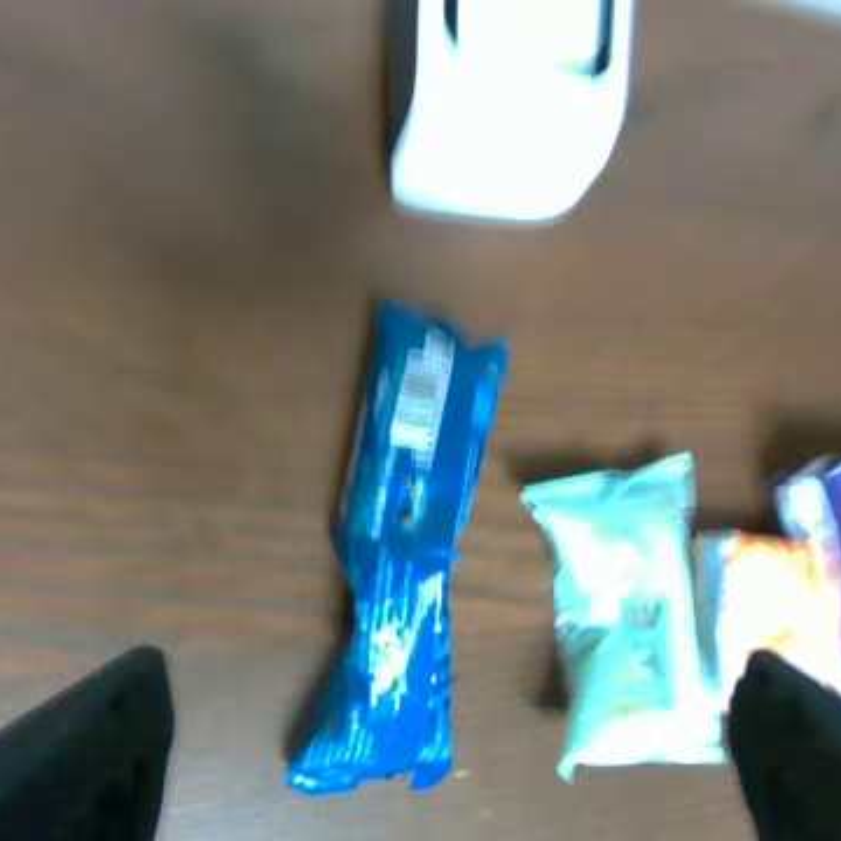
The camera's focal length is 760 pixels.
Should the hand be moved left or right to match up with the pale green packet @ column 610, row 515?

Right.

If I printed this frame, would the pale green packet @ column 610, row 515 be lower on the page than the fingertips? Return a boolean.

False.

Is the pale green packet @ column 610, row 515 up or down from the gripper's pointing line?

Down.

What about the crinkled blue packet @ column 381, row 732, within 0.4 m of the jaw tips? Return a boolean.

True

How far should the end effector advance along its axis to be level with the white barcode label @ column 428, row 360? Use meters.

Around 0.196 m.

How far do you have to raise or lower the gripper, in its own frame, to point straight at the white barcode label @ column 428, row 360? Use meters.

Down by 0.033 m.

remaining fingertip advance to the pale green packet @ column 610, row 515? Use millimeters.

Around 174 mm.

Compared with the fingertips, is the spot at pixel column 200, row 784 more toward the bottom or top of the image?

Bottom.

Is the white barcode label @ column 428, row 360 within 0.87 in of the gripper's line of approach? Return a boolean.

False

